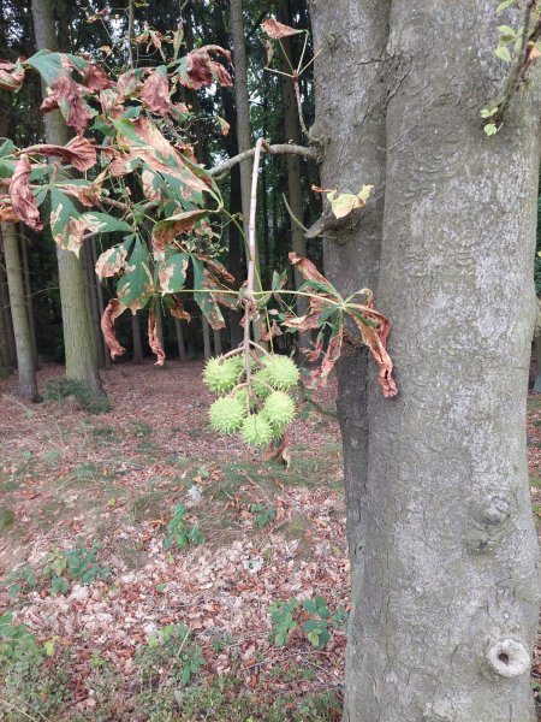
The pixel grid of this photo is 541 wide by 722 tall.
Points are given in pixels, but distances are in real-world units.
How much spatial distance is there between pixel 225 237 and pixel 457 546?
17105 millimetres

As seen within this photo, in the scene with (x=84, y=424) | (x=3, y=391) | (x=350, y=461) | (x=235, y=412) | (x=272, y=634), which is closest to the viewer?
(x=235, y=412)

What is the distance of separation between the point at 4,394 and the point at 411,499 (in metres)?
10.4

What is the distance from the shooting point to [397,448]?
1302 mm

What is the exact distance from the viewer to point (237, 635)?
317 cm

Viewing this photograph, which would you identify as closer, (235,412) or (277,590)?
(235,412)

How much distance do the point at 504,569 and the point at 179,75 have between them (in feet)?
5.89

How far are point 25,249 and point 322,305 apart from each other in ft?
57.2

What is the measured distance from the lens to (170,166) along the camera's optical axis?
100 centimetres

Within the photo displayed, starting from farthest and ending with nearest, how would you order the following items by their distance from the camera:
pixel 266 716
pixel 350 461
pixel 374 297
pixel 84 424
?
pixel 84 424 → pixel 266 716 → pixel 350 461 → pixel 374 297

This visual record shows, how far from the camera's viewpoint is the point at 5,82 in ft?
4.14

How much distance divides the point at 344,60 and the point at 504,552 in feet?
5.12

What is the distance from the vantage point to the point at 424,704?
1.36 metres

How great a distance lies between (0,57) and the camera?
9930 mm

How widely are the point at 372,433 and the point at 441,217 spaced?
0.65 metres

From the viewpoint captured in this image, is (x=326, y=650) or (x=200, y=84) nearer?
(x=200, y=84)

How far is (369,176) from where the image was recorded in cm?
145

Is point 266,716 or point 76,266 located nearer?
point 266,716

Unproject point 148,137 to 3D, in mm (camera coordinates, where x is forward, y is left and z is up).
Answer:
(1014, 270, 494)

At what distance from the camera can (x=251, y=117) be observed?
714 inches

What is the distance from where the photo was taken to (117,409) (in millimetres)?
9086

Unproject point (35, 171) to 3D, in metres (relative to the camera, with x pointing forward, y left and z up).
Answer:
(1.21, 0.62, 0.50)

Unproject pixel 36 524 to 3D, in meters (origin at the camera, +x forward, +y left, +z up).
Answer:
(4.49, 2.29, -1.60)
